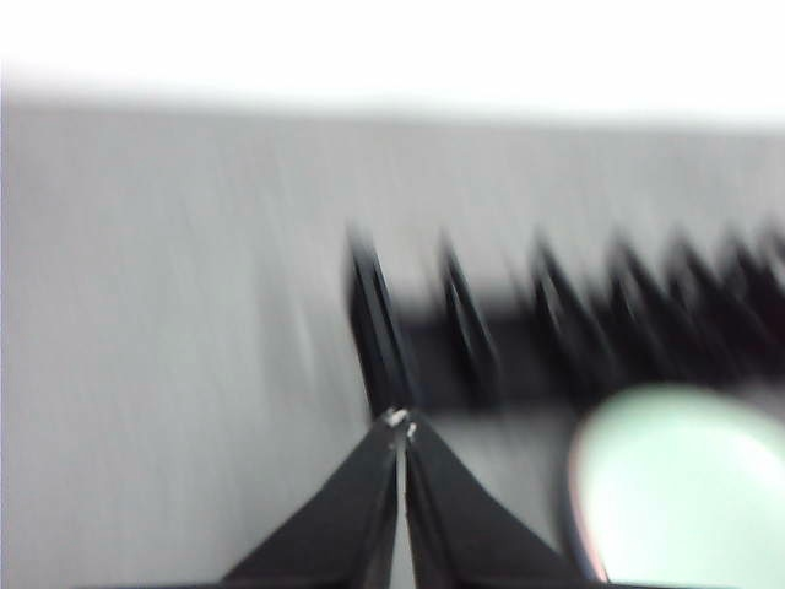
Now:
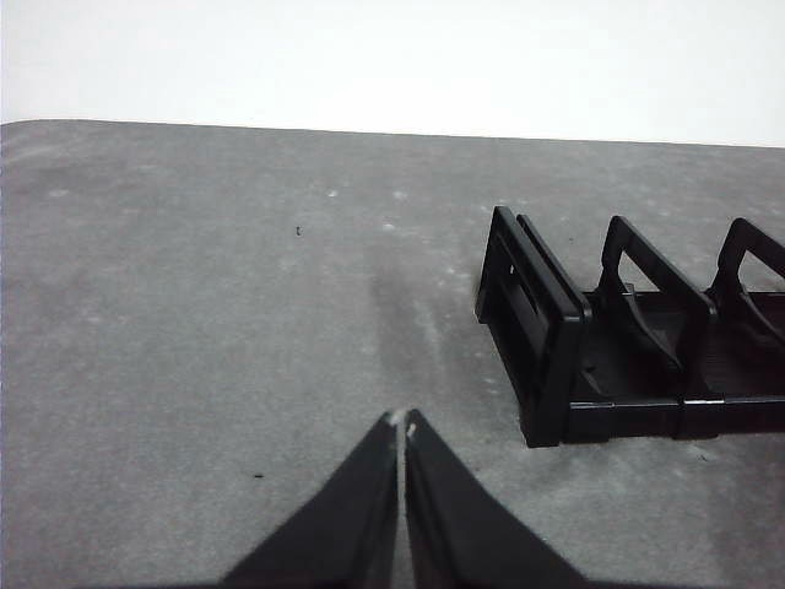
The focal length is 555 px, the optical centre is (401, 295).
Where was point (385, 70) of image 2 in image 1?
[275, 44]
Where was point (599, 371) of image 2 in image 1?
[430, 364]
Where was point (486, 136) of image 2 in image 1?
[375, 106]
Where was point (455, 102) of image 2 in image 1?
[345, 75]
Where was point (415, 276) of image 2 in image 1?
[296, 277]
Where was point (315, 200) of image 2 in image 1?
[209, 192]
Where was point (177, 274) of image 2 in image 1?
[83, 284]
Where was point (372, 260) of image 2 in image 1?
[259, 261]
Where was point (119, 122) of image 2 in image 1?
[7, 91]
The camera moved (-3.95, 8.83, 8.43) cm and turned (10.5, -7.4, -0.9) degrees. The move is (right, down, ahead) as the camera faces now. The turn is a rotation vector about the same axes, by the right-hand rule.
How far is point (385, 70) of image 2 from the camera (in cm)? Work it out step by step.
Match in image 1: (275, 44)
Lens distortion: small
Without the rotation = (275, 44) rotated by (-10.5, 7.4, 0.9) degrees = (357, 161)
Parallax in y = 161 − 70 = 91 px
Pixels from centre = 161 − 295 = -134 px
Depth = (focal length × move down − pixels from centre × move ahead) / parallax = (555 × 8.83 − (-134) × 8.43) / 91 = (4900.65 − (-1129.62)) / 91 = 6030.27 / 91 = 66.3 cm
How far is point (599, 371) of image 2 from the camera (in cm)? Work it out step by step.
Match in image 1: (430, 364)
Lens distortion: small
Without the rotation = (430, 364) rotated by (-10.5, 7.4, 0.9) degrees = (504, 474)
Parallax in y = 474 − 371 = 103 px
Pixels from centre = 474 − 295 = 179 px
Depth = (focal length × move down − pixels from centre × move ahead) / parallax = (555 × 8.83 − 179 × 8.43) / 103 = (4900.65 − 1508.97) / 103 = 3391.68 / 103 = 32.9 cm
